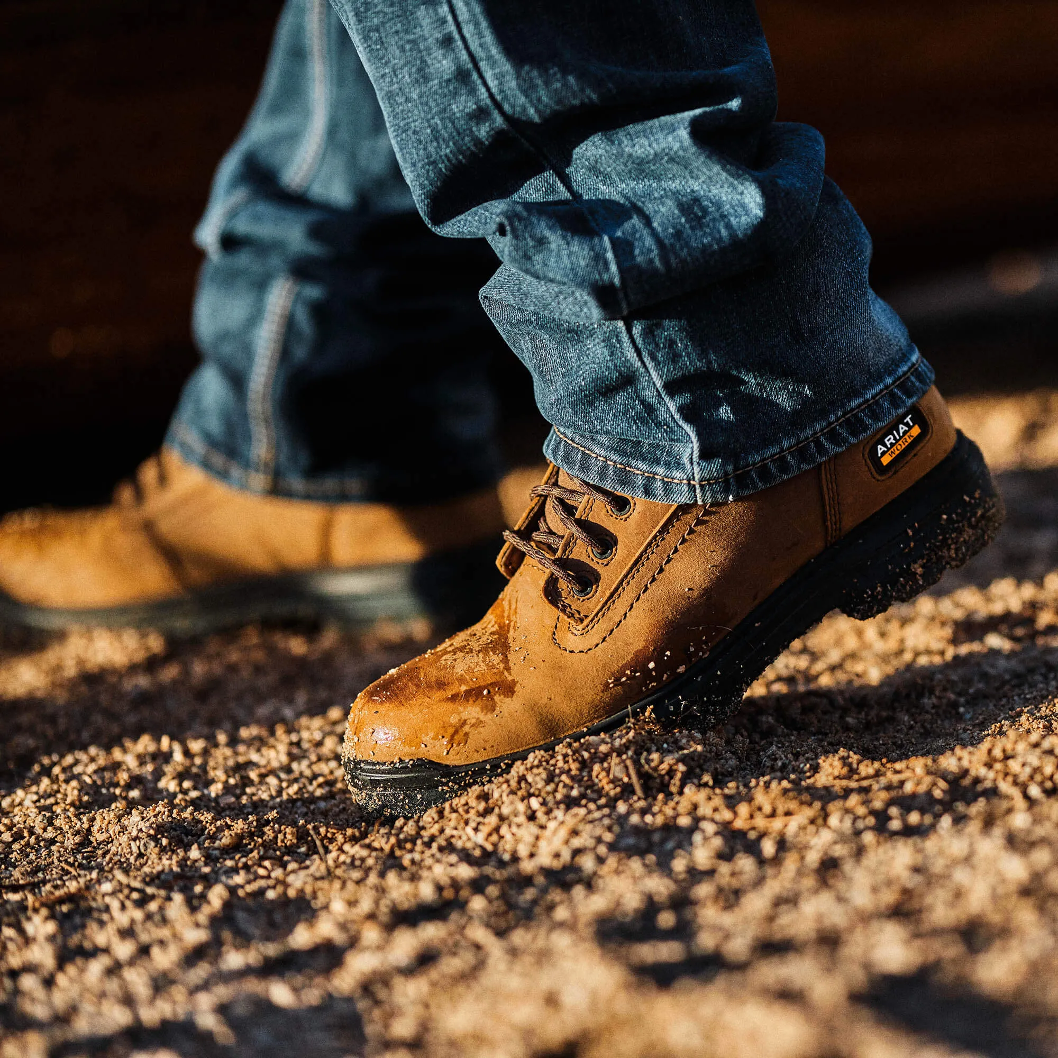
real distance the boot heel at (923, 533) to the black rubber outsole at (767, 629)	8.0 cm
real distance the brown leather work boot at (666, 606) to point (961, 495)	14.3 cm
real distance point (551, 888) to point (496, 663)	11.2 cm
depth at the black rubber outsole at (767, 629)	61.9 cm
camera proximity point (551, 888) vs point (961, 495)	Point (551, 888)
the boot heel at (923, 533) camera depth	63.5 cm
